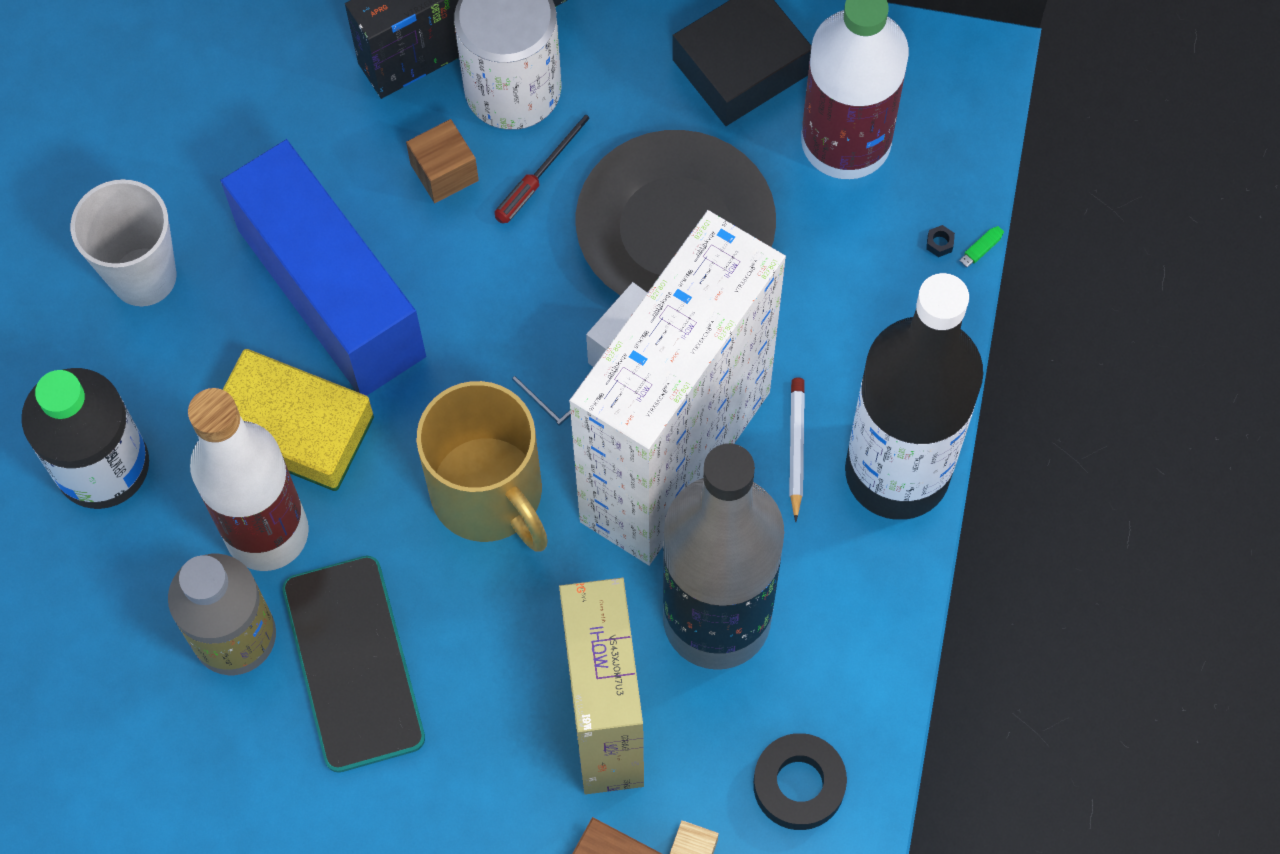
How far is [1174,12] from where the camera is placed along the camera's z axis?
2667mm

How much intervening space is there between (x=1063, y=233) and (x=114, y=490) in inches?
46.91

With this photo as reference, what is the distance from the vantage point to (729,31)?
6.079 ft

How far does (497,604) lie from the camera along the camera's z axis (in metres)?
1.73

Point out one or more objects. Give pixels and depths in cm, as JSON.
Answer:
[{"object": "plug", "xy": [982, 246], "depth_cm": 182.3}, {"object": "bottle", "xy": [721, 563], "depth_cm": 152.3}]

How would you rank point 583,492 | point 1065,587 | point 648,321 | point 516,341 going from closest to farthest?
point 648,321, point 583,492, point 516,341, point 1065,587

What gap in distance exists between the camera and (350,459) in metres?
1.76

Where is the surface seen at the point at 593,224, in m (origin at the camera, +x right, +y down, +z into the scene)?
(-0.034, -0.150, 1.823)

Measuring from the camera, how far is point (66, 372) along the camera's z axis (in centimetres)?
164.6

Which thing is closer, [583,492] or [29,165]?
[583,492]

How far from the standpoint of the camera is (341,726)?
1.69 meters

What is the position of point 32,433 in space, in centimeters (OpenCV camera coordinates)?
(-41.2, 0.4, 166.8)

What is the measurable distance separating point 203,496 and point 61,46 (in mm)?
464

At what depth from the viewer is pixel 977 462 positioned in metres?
2.48

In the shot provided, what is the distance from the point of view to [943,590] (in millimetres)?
1732

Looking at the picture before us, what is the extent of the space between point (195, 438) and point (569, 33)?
42.7cm

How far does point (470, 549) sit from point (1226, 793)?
95.0 cm

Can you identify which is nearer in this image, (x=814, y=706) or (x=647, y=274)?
(x=814, y=706)
